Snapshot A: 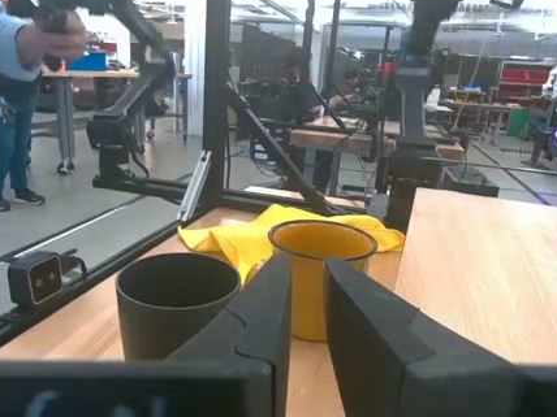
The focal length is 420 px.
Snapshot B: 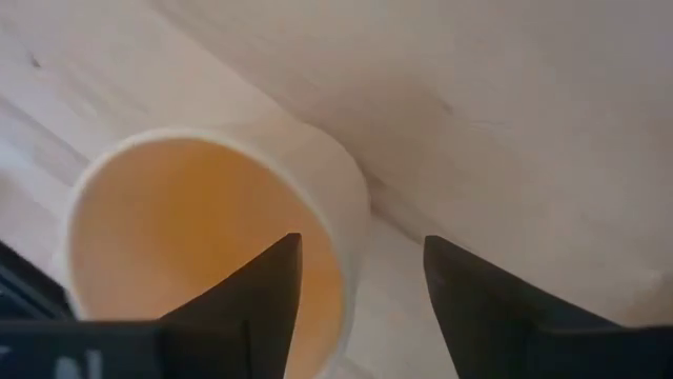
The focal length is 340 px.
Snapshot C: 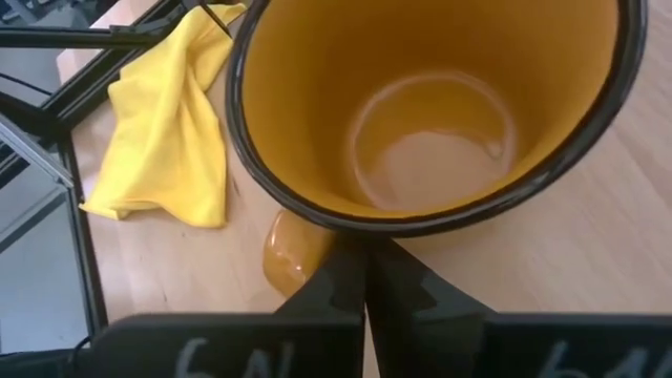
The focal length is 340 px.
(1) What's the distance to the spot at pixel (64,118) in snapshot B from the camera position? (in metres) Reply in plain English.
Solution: I'd estimate 0.195 m.
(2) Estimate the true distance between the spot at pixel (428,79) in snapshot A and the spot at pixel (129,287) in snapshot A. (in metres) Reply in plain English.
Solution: 0.751 m
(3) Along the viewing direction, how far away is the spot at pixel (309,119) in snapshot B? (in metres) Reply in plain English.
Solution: The spot at pixel (309,119) in snapshot B sits about 0.170 m away.
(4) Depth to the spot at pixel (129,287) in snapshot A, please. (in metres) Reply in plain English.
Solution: Close to 0.264 m.
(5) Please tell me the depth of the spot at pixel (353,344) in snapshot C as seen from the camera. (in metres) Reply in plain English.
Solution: It's roughly 0.035 m from the lens.
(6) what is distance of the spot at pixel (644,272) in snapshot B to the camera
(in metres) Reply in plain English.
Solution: Roughly 0.159 m from the viewpoint.
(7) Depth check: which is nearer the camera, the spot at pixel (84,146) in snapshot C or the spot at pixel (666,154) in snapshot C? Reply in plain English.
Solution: the spot at pixel (666,154) in snapshot C
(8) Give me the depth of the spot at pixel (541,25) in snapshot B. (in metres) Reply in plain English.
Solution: About 0.142 m from the camera.
